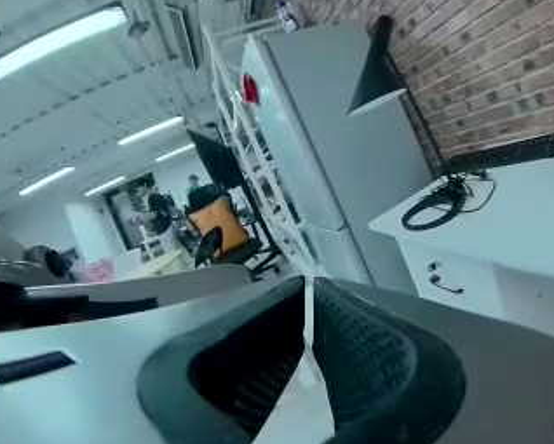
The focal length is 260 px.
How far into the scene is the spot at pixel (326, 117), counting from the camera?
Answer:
about 0.926 m
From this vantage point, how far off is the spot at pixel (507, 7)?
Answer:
about 0.409 m
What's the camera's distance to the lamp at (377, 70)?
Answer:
about 0.477 m
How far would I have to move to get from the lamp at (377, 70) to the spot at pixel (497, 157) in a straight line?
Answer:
about 0.437 m
